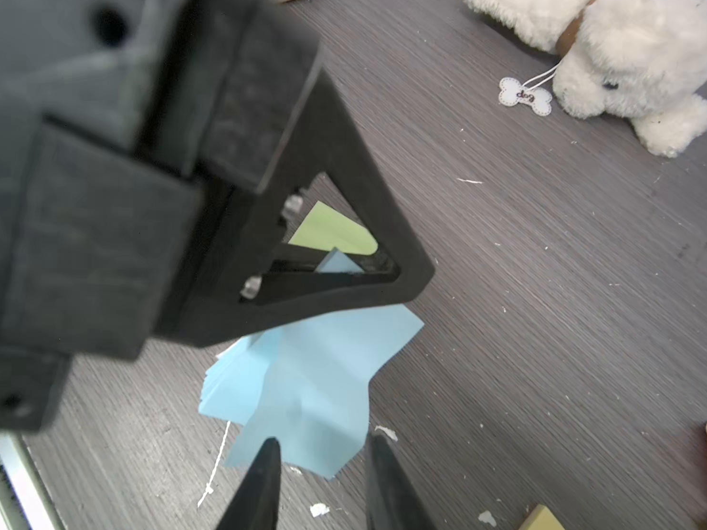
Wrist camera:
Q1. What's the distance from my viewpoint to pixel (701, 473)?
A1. approx. 23.1 centimeters

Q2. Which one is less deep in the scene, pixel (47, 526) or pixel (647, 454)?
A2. pixel (47, 526)

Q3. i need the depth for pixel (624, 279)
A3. approx. 28.1 centimeters

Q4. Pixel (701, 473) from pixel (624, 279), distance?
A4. approx. 12.9 centimeters

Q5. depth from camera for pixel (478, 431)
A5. approx. 22.2 centimeters

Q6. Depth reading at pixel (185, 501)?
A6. approx. 18.5 centimeters

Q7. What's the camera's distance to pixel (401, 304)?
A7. approx. 12.1 centimeters

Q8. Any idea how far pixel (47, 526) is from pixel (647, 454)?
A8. approx. 37.9 centimeters

